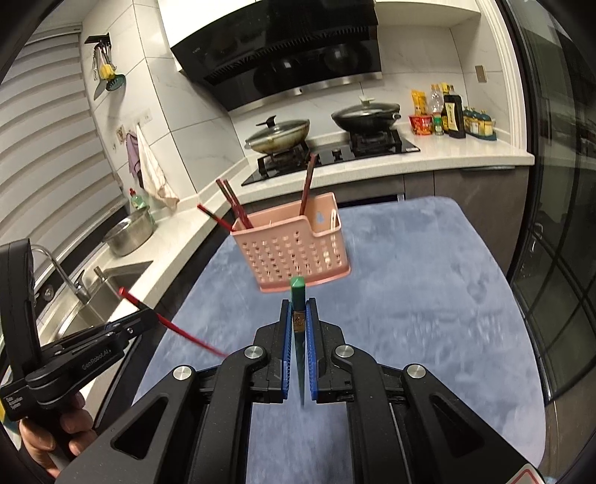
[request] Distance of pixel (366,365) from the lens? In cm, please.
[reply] About 7.0 centimeters.
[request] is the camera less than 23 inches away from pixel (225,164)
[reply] no
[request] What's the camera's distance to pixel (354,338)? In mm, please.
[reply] It's about 321 millimeters away.
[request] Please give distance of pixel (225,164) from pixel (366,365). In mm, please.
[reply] About 1252 millimeters.
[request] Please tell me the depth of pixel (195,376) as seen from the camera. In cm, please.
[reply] Maybe 6.4 centimeters.
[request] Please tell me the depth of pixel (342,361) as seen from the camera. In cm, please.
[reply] Close to 7.3 centimeters.
